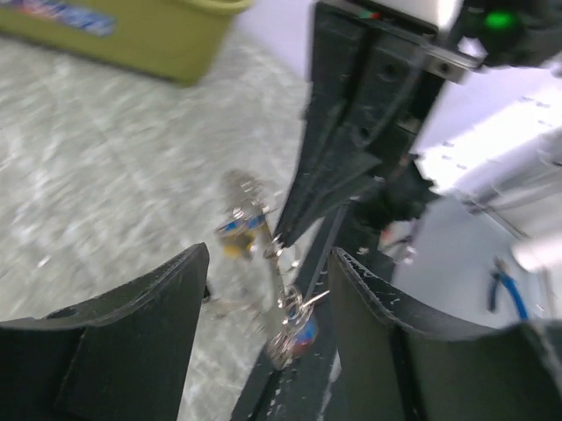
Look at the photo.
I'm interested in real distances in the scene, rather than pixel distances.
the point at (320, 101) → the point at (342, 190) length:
6.4 cm.
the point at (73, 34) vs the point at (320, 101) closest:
The point at (320, 101).
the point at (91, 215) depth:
39.9 cm.
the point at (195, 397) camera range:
36.1 cm.
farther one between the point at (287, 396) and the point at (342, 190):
The point at (287, 396).
